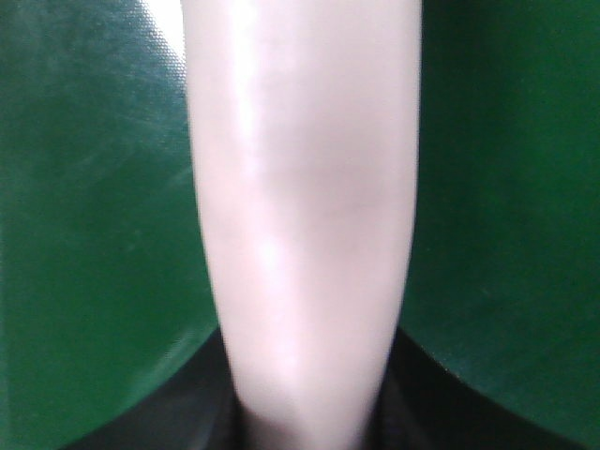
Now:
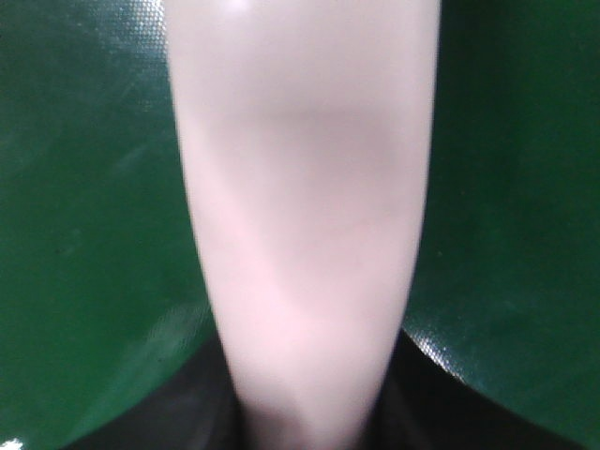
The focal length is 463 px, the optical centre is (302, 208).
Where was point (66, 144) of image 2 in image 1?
[135, 162]
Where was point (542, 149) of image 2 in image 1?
[505, 166]
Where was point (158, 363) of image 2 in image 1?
[197, 345]
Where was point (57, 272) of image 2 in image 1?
[118, 266]
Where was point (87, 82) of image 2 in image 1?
[156, 113]
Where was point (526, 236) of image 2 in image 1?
[496, 235]
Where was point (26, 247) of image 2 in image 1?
[95, 245]
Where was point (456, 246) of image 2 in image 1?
[441, 243]
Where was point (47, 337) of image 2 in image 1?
[104, 323]
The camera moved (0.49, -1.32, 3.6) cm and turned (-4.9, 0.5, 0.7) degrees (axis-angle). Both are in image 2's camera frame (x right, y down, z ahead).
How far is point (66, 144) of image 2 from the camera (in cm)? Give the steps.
In image 1: (135, 162)
Lens distortion: small
Without the rotation = (135, 162) rotated by (4.9, -0.5, -0.7) degrees = (128, 123)
Parallax in x = 128 - 66 = 62 px
Pixels from centre = 128 - 302 = -174 px
Depth = (focal length × move right - pixels from centre × move ahead) / parallax = (463 × 0.49 - (-174) × 3.6) / 62 = (226.87 - (-626.4)) / 62 = 853.27 / 62 = 13.8 cm
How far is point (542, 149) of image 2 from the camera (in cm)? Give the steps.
In image 1: (505, 166)
Lens distortion: small
Without the rotation = (505, 166) rotated by (4.9, -0.5, -0.7) degrees = (502, 123)
Parallax in x = 502 - 542 = -40 px
Pixels from centre = 502 - 302 = 200 px
Depth = (focal length × move right - pixels from centre × move ahead) / parallax = (463 × 0.49 - 200 × 3.6) / (-40) = (226.87 - 720) / (-40) = -493.13 / (-40) = 12.3 cm
